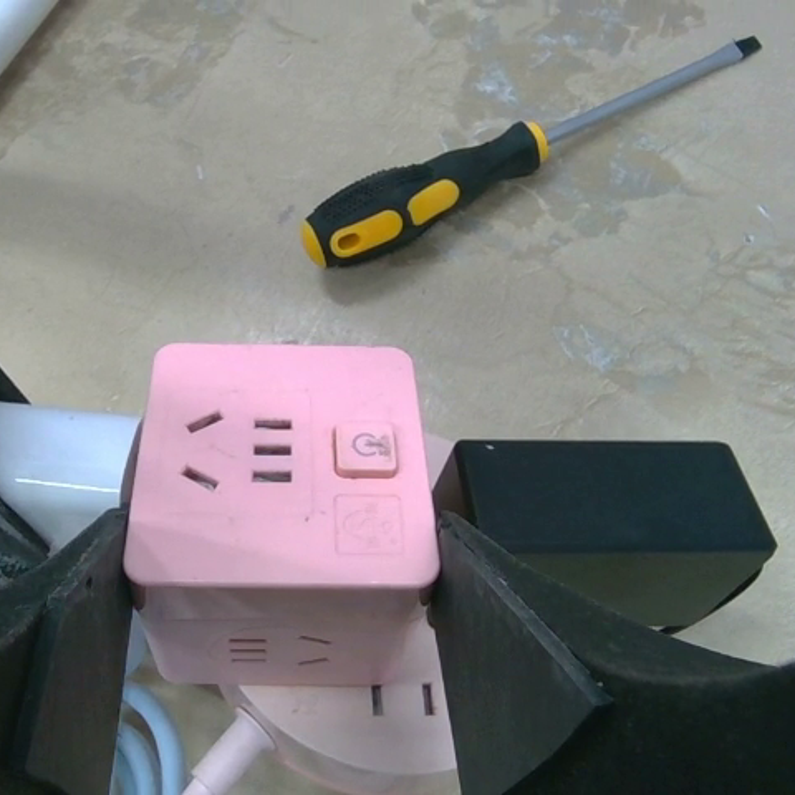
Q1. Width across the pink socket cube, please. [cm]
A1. It measures about 5.8 centimeters.

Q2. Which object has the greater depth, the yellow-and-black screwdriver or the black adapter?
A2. My answer is the yellow-and-black screwdriver.

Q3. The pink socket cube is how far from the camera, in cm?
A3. It's 13.5 centimeters away.

